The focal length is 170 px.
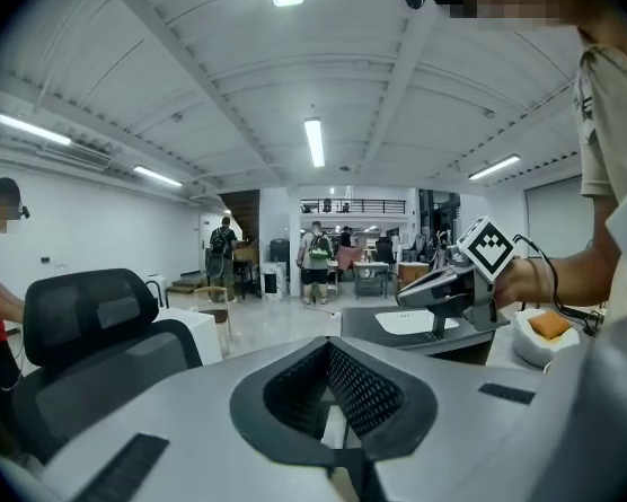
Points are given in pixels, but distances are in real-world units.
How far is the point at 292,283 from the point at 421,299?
3877mm

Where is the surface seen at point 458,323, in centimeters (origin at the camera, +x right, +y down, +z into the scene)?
(78.4, 39.6, 70.8)

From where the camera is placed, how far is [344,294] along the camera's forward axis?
396.5cm

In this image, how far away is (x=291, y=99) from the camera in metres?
1.675

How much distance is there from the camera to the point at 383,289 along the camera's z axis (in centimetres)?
391.7

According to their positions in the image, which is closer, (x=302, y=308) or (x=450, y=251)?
(x=450, y=251)

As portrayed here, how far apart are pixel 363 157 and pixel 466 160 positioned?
2148 mm

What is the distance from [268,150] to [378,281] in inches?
145.06

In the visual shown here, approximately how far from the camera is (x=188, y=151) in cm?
255.2

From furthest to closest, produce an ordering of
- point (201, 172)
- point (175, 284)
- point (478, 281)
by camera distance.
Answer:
1. point (175, 284)
2. point (201, 172)
3. point (478, 281)

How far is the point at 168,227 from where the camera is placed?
4092 millimetres

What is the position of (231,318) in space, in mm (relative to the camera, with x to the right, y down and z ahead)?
(-1357, 1109, 2585)

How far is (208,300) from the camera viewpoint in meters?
3.360

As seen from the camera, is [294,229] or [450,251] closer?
[450,251]

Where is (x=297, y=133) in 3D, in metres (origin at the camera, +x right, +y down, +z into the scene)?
(-0.276, -1.848, 2.393)

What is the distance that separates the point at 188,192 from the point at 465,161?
22.665 feet

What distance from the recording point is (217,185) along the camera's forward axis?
399.5 cm

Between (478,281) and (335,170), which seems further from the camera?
(335,170)

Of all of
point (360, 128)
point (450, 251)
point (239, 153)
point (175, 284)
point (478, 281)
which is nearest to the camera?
point (478, 281)

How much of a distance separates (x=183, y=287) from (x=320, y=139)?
4843mm

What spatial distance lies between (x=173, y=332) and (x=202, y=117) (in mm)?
2730

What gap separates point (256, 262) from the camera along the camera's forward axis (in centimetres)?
432.1

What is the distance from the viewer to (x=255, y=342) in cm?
191.8
